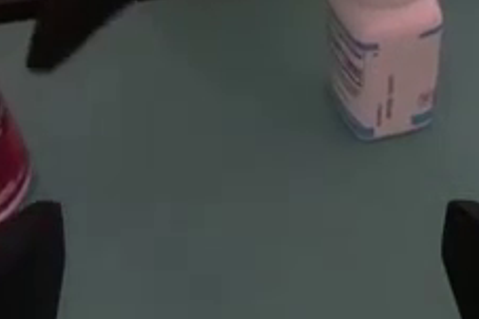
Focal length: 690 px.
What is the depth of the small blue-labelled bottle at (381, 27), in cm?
25.9
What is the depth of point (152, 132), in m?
0.32
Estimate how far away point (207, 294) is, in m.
0.26
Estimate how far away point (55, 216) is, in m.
0.10
